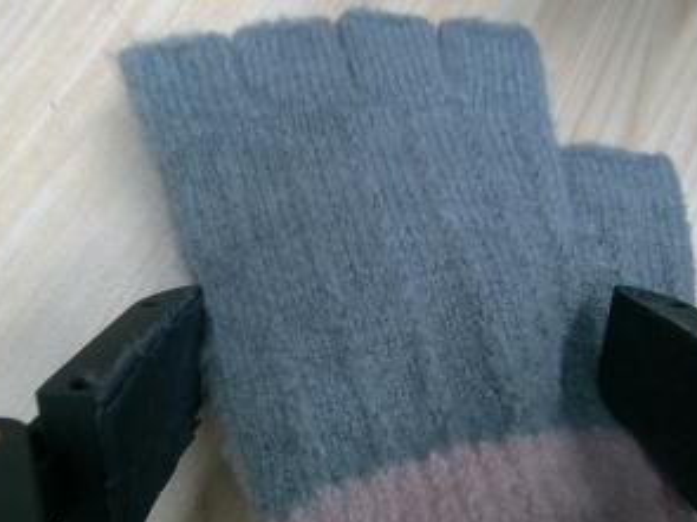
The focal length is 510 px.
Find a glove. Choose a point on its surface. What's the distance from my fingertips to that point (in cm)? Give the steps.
Where the fingertips would meet: at (405, 313), depth ≈ 11.2 cm
Glove: at (379, 237), depth ≈ 9.3 cm
Ahead = object depth − fingertip depth = 9.3 − 11.2 = -1.9 cm
Right of the fingertips ≈ -0.7 cm
Down from the fingertips ≈ -1.5 cm
Distance = √(ahead² + right² + down²) = √((-1.9)² + (-0.7)² + (-1.5)²) = 2.5 cm
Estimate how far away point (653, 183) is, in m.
0.110
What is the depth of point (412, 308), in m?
0.090
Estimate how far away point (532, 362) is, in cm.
9.1
